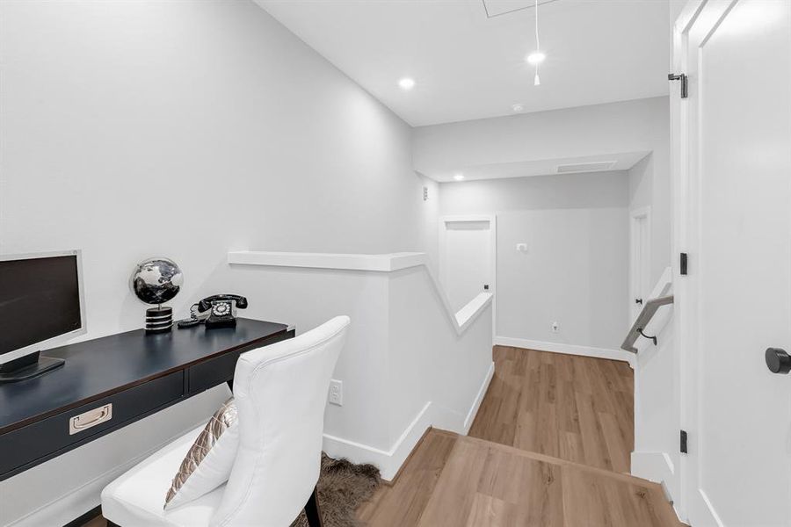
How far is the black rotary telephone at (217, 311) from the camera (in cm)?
176.2
